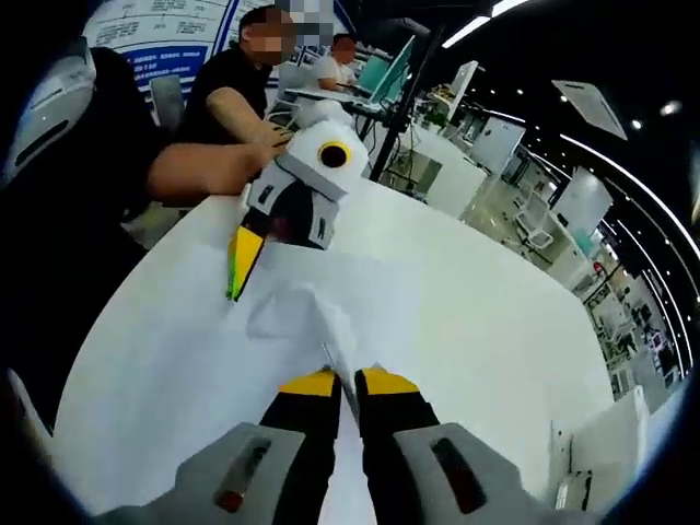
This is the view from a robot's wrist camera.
### the depth at the spot at <216, 238>? Round it. Answer in a sentence.
The scene depth at the spot at <216, 238> is 23 cm.

### Less than 40 cm between the lens and the spot at <380, 350>? Reply YES or NO.
YES

### Report the depth value at the spot at <273, 186>. Round it. Answer in a sentence.
From the lens, the spot at <273, 186> is about 19 cm away.

